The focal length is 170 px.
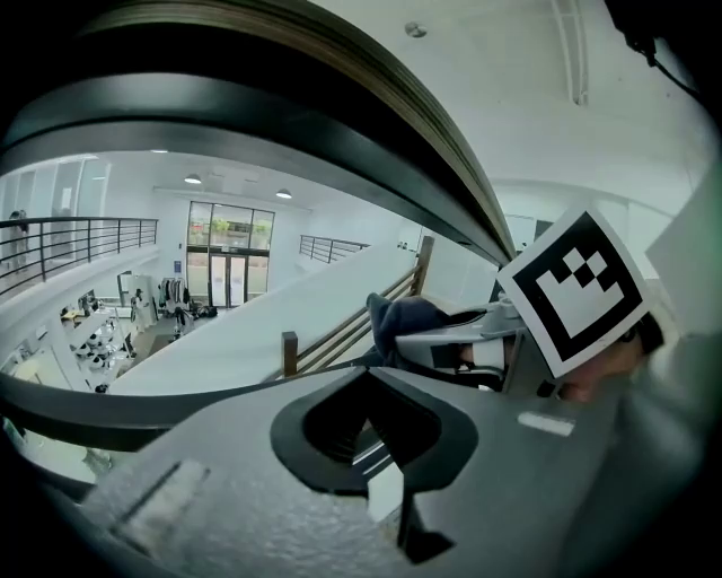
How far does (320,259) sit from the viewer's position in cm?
564.5

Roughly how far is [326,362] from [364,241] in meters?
2.92

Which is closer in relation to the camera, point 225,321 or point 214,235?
point 225,321

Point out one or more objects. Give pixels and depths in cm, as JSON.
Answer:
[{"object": "cloth", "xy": [401, 321], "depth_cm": 16.6}]

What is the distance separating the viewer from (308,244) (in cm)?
658.3

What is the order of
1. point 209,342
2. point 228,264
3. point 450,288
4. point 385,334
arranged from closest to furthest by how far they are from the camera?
1. point 385,334
2. point 209,342
3. point 450,288
4. point 228,264

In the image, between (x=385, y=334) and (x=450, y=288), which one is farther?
(x=450, y=288)

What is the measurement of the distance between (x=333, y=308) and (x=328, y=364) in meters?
0.74

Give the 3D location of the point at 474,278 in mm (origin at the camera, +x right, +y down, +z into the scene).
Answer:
(2636, -152, 3656)

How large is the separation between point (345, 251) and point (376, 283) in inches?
101.75

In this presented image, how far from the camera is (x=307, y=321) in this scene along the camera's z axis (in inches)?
68.22

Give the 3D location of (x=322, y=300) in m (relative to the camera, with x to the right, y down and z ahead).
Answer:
(-0.441, 0.173, 1.787)

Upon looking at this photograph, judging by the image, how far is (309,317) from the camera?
174.2 cm

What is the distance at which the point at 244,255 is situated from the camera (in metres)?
6.16

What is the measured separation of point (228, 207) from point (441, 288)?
312.89 inches

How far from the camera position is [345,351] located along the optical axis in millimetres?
2127

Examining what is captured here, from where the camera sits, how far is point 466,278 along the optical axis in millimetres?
3815

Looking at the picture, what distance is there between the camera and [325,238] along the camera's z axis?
534.4cm
